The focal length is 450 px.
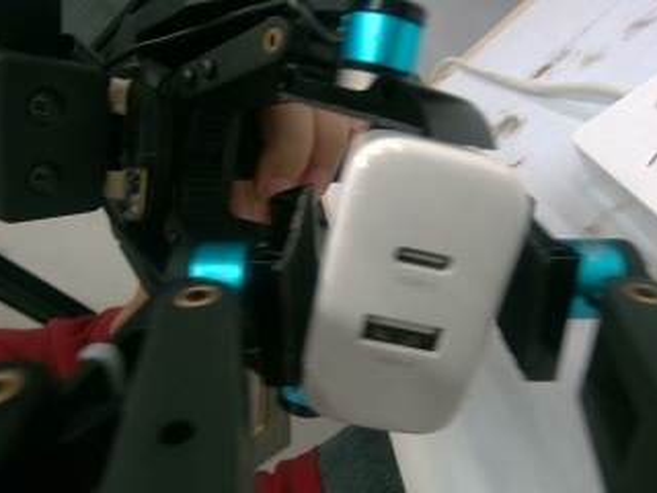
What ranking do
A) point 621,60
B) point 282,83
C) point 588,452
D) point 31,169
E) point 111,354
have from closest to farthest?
point 111,354 < point 282,83 < point 31,169 < point 588,452 < point 621,60

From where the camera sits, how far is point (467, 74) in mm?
458

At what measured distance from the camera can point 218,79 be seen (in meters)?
0.115

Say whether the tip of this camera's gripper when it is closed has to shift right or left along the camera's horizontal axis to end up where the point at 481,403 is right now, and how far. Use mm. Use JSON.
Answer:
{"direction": "right", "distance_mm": 53}

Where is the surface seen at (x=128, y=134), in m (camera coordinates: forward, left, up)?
(0.143, 0.062, 0.035)

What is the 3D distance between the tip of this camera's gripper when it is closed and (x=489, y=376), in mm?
122

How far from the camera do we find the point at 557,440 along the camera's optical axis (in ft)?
0.538

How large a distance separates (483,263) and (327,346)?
3.3 cm

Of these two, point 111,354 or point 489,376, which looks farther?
point 489,376

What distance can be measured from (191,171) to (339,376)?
89 mm

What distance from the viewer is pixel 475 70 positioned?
17.45 inches

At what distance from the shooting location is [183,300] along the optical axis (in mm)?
72

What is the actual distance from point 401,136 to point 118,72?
108 millimetres

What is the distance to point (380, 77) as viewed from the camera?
8.5 centimetres

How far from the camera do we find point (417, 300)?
0.082m

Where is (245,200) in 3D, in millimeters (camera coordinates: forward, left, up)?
(173, 31, 18)

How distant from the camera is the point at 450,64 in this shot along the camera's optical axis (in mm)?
513

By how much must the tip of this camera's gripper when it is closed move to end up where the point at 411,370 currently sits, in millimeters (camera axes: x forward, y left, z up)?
(-25, 1, -18)

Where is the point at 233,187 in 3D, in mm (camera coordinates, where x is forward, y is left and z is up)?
(172, 36, 22)

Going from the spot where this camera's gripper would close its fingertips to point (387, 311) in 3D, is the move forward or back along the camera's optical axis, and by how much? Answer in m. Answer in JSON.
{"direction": "back", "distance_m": 0.028}

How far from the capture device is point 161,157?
138 millimetres

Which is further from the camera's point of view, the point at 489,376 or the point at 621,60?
the point at 621,60

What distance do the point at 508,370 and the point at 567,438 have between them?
0.041 m

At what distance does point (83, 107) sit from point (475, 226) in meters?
0.120

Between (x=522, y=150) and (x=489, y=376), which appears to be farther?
(x=522, y=150)

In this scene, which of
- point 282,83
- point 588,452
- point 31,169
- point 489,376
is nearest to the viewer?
point 282,83
